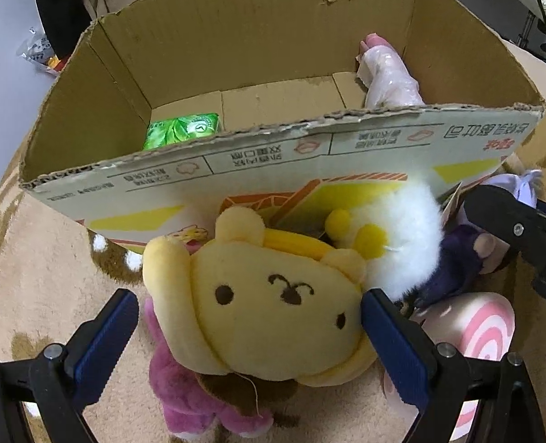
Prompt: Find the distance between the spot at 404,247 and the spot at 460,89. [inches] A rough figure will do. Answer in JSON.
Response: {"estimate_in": 5}

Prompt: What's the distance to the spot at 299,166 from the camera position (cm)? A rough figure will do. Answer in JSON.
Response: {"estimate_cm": 10}

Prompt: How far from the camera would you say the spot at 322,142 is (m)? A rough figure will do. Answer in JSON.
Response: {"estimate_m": 0.08}

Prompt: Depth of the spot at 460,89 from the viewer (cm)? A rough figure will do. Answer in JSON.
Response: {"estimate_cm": 14}

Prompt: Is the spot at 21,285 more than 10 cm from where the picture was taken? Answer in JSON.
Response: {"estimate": true}

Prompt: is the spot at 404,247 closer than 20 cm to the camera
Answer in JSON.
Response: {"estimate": true}

